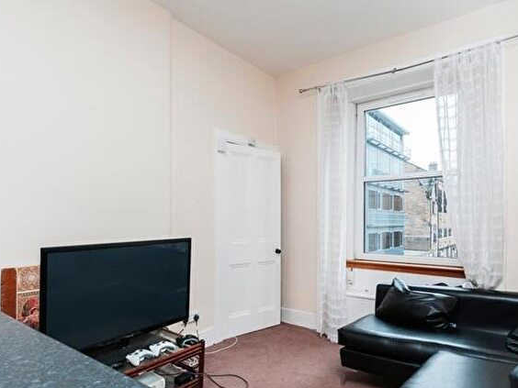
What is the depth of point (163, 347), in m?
2.00
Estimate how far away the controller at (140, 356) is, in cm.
180.4
